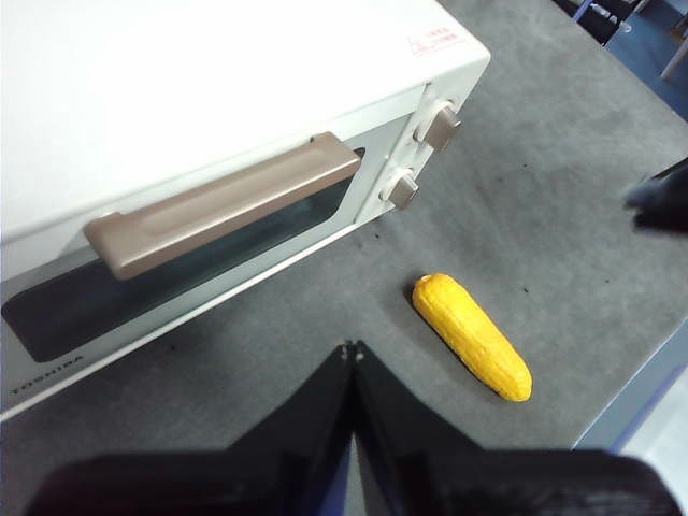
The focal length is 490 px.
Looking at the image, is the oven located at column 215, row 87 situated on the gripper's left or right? left
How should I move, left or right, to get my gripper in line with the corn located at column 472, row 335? right
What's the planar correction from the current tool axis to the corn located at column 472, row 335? right 10.5 cm / down 14.3 cm
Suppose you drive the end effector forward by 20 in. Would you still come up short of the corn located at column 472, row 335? no
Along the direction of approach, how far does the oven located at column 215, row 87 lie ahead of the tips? around 15.8 cm
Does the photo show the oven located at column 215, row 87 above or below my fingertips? above
